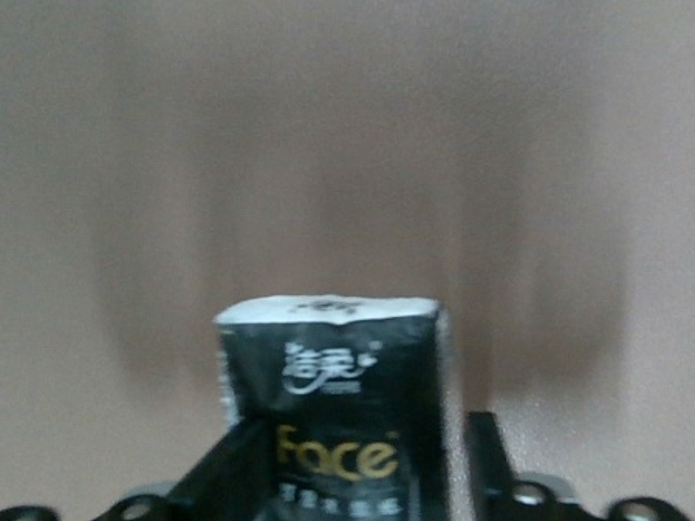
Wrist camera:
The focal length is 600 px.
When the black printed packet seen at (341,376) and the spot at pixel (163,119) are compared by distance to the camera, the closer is the black printed packet seen at (341,376).
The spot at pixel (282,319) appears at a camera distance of 13 cm.
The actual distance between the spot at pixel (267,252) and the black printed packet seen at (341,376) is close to 4 cm.
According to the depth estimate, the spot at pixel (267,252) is 16 cm from the camera.
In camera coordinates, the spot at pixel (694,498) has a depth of 15 cm.
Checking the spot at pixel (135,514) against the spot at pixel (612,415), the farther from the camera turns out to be the spot at pixel (612,415).
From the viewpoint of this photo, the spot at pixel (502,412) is 16 cm away.
